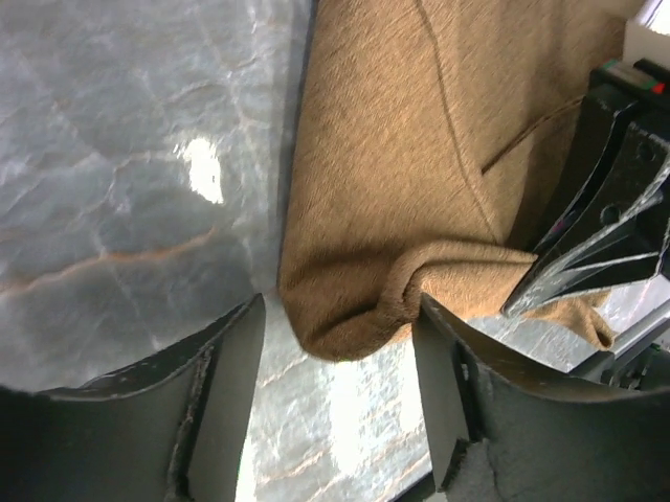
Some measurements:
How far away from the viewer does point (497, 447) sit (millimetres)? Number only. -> 67
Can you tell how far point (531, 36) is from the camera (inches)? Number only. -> 7.7
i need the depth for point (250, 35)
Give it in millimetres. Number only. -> 126
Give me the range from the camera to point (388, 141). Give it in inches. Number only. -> 6.3
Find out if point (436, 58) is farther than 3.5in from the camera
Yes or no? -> Yes
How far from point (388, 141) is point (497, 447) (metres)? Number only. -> 0.120
